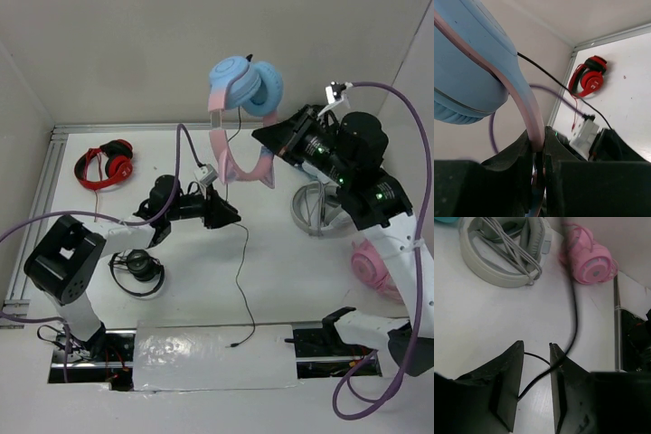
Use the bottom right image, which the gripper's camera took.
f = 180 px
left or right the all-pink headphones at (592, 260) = Right
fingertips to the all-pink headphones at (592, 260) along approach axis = 0.31 m
